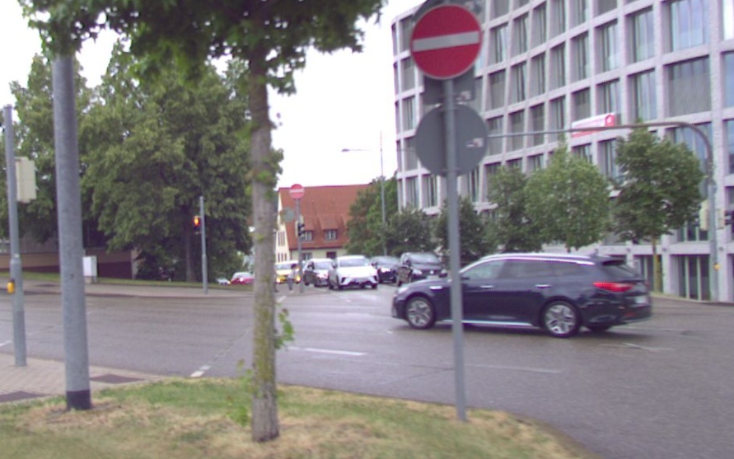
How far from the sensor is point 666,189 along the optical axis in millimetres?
31064

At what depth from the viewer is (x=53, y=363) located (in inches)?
435

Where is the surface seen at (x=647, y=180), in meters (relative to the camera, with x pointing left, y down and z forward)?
(-9.54, -1.63, 31.47)

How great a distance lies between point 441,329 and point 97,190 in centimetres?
2194

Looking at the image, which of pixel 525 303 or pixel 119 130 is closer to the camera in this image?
pixel 525 303

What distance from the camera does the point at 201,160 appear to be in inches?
1371

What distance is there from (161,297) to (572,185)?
1908cm

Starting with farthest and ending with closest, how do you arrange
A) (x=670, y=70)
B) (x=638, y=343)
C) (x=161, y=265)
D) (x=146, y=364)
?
(x=670, y=70) → (x=161, y=265) → (x=638, y=343) → (x=146, y=364)

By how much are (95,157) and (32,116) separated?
5.75m

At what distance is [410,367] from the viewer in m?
11.3

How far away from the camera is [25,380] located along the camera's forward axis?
9369 mm

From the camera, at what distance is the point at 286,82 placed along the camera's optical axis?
5540 millimetres

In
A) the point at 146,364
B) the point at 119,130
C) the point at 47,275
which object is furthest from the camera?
the point at 47,275

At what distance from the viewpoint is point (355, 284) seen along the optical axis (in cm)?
3758

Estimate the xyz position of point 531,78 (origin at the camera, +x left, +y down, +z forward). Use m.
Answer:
(-11.88, -10.96, 65.62)

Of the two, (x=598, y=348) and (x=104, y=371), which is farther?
(x=598, y=348)

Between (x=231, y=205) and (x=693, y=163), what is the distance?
17264 millimetres

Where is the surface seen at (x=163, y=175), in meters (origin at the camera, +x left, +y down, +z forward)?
(8.89, -2.30, 35.10)

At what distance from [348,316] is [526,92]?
1914 inches

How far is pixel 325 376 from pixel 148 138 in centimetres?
2294

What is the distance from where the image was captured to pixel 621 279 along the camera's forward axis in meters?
14.7

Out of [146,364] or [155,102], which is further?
[155,102]

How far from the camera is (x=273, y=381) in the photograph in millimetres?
8910
